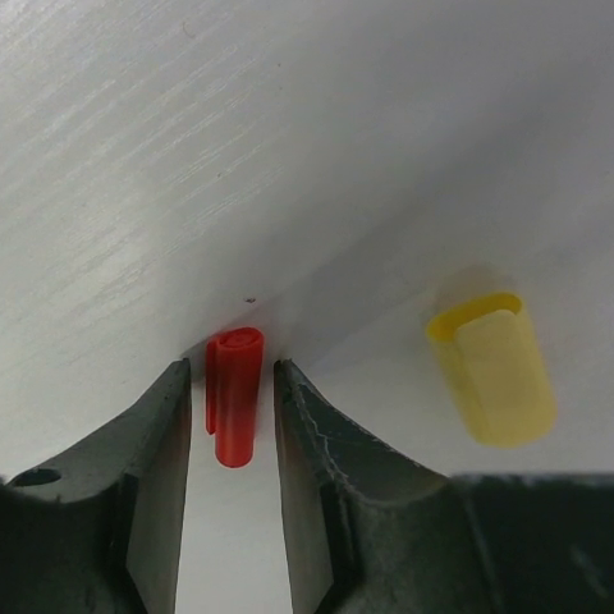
Q: Suppose a robot drags the yellow cap near (493, 372) a little to the left. Relative to the image, is that away from the centre or toward the centre?
A: Toward the centre
Q: If the photo were cut vertically halfway between the red cap near (232, 398) and the yellow cap near (493, 372), would the yellow cap near (493, 372) be on the left or right piece?
A: Right
